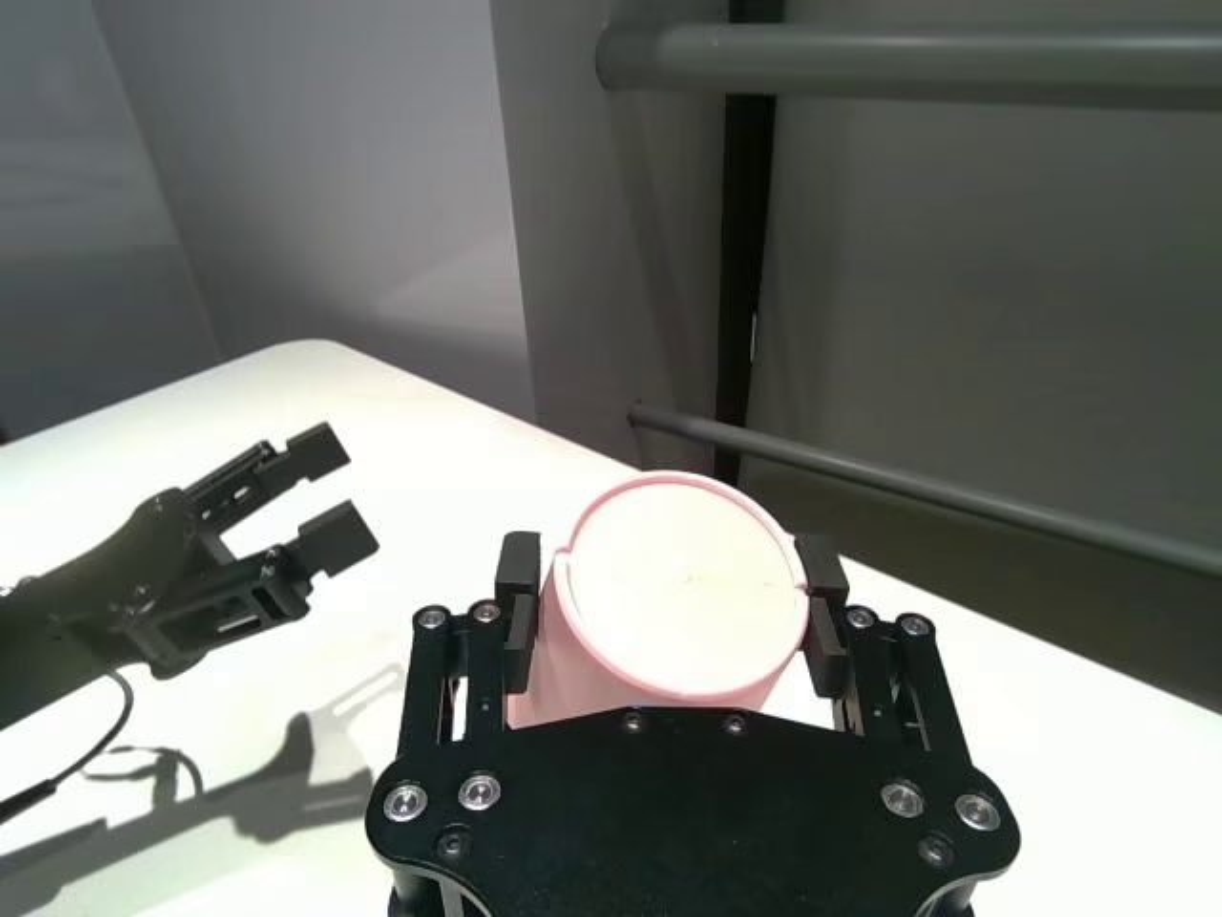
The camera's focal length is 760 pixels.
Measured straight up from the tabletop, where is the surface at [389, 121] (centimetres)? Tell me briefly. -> It's 19.2 cm up.
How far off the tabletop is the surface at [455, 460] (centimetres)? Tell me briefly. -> Its height is 0.0 cm.
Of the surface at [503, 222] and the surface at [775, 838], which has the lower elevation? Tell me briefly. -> It's the surface at [503, 222].
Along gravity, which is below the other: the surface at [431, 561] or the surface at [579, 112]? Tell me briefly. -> It's the surface at [431, 561].
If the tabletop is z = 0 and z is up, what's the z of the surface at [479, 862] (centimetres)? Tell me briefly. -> It's 19.4 cm up.
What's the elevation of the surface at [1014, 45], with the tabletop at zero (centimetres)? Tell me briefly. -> It's 23.8 cm up.
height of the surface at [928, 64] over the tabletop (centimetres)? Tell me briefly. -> Its height is 22.7 cm.
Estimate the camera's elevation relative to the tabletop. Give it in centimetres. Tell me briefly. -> It's 28.7 cm up.
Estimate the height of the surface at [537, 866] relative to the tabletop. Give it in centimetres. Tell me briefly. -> Its height is 19.4 cm.
